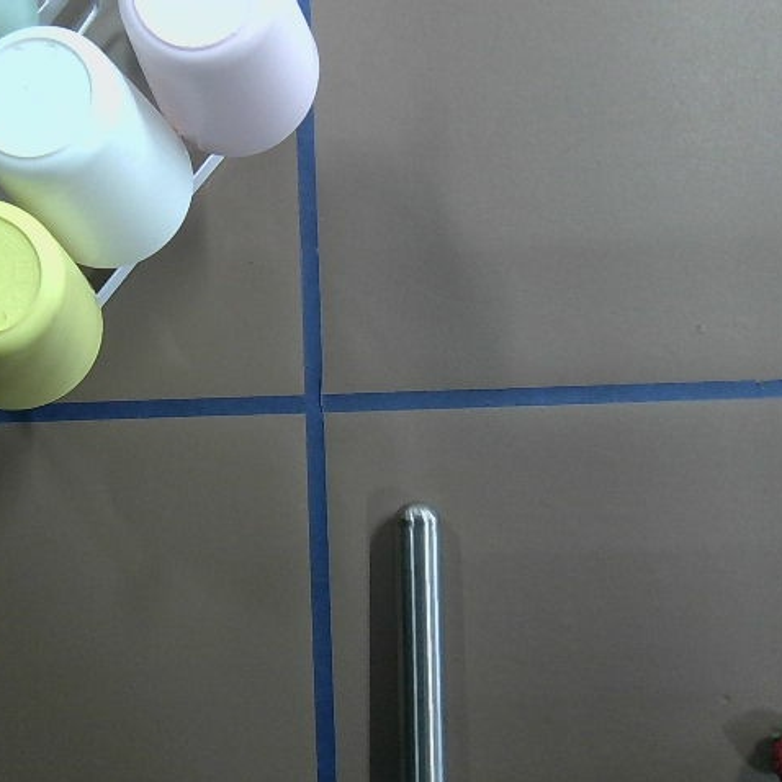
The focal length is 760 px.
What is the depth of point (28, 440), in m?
0.408
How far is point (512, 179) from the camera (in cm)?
41.0
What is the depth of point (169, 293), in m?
0.412
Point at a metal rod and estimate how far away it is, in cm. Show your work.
Pixel: (417, 539)
Endpoints: (402, 645), (441, 644)
Apparent size = √((441 − 402)² + (645 − 644)²) = 39 px
Actual size ≈ 1.9 cm
Distance from the camera = focal length × actual size ÷ apparent size = 760 × 1.9 ÷ 39 = 37.0 cm
